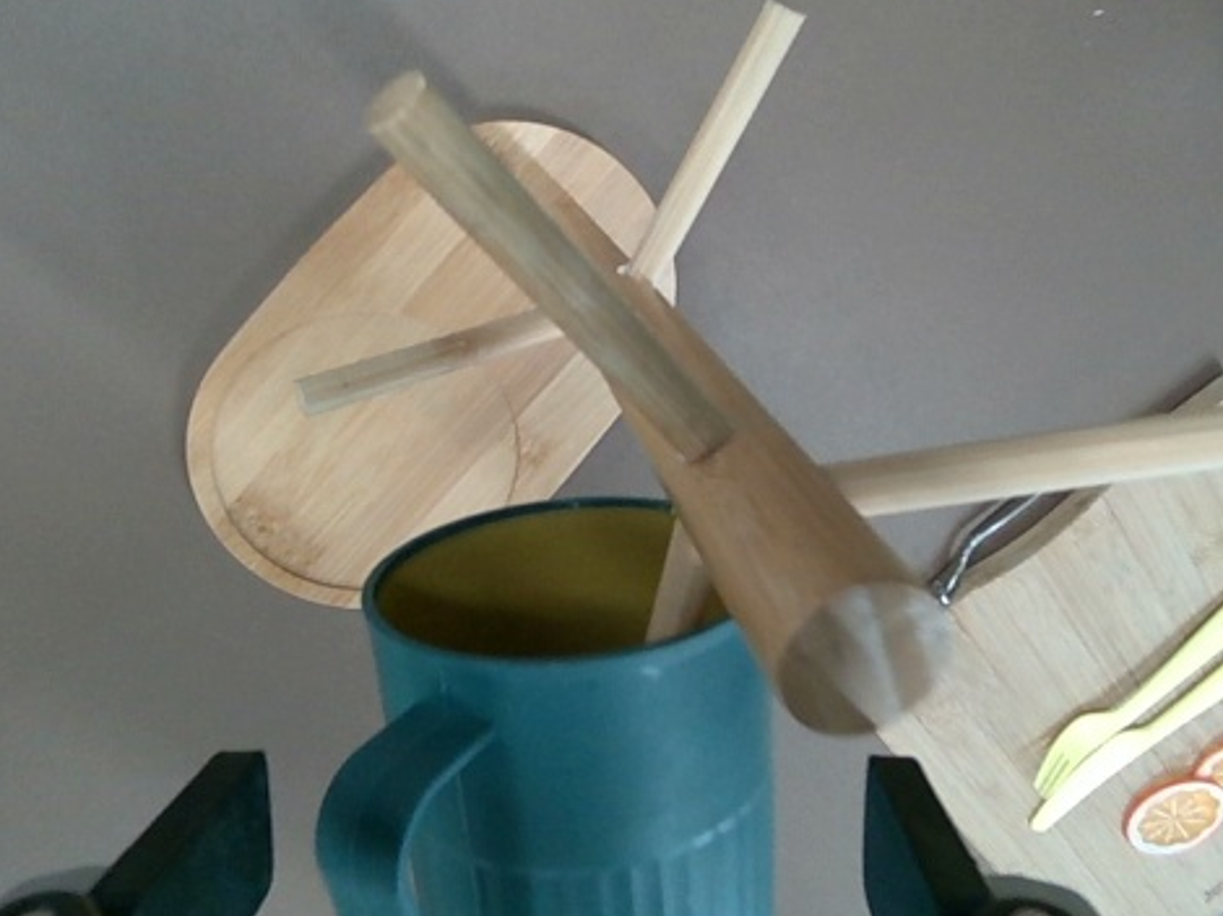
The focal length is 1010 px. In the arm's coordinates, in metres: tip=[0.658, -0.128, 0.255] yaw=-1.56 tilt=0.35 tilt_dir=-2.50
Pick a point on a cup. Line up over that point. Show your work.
Cup: at (565, 774)
Going straight down, the gripper lands at: (565, 809)
Gap right in the image ≈ 0.000 m
Gap up in the image ≈ 0.006 m
Image right, in the arm's axes = (cos(yaw), sin(yaw)) = (cos(-1.56), sin(-1.56)) = (0.011, -1.000)
Image up, in the arm's axes = (-sin(yaw), cos(yaw)) = (1.000, 0.011)
Move = gap right × image right + gap up × image up = 0.000 × (0.011, -1.000) + 0.006 × (1.000, 0.011) = (0.006, 0.000) m
Target = tip + move = (0.658, -0.128) + (0.006, 0.000) = (0.664, -0.128) m
Distance to move = √(0.006² + 0.000²) = 0.006 m
Lined up already (within 0.02 m)? 0.006 < 0.02, so yes
